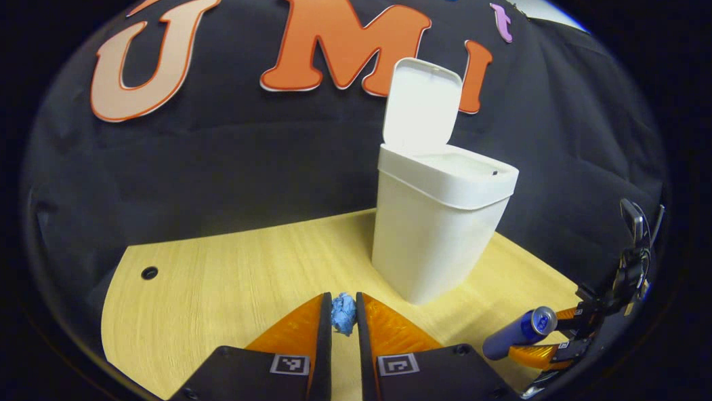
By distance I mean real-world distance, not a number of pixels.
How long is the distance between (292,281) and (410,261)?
0.219 meters

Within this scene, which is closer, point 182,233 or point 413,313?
point 413,313

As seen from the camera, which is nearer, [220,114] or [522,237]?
[220,114]

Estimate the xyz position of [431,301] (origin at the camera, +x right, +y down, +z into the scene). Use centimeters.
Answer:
(14.7, 21.5, 35.3)

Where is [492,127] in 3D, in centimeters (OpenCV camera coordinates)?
(52.3, -31.4, 66.1)

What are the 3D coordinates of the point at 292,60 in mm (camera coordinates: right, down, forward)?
(-108, -288, 303)

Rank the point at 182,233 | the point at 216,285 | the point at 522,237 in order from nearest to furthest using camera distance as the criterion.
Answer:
the point at 216,285 < the point at 182,233 < the point at 522,237

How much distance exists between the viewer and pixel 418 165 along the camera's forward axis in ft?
0.823

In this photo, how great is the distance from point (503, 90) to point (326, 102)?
0.715m

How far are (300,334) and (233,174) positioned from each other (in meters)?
0.398

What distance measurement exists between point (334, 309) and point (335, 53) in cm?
44.6

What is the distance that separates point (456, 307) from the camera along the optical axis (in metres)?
0.337

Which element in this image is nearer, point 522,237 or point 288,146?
point 288,146

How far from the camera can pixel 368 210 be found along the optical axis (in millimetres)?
638

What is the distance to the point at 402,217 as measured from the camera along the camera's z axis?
310 mm

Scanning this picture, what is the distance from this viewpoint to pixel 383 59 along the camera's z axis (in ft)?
1.211

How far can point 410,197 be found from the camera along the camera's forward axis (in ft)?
0.921

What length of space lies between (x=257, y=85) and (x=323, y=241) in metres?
0.401

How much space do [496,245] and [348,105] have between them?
582 millimetres

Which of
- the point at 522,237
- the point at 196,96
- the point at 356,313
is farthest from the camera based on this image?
the point at 522,237

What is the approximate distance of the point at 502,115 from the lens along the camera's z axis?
0.647 meters

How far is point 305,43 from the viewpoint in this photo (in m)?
0.289

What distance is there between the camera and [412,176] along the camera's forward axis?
264 millimetres
